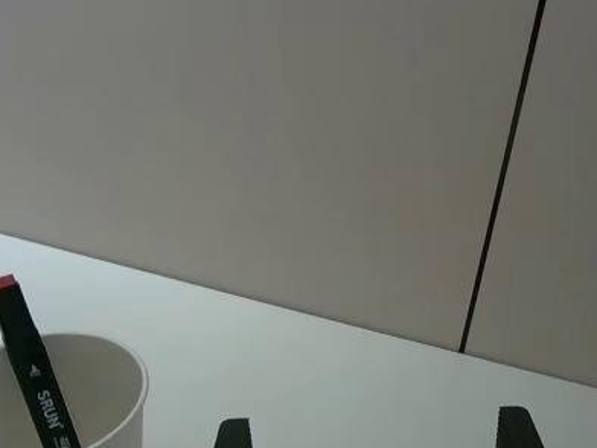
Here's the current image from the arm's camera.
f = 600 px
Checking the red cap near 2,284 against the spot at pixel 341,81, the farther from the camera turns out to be the spot at pixel 341,81.
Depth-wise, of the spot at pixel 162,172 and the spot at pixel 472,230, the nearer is the spot at pixel 472,230.
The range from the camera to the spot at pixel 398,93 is 0.415 metres.
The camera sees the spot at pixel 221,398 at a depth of 0.442 metres.
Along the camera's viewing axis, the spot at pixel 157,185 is 0.531 metres out.
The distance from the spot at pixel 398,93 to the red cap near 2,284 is 0.268 metres.
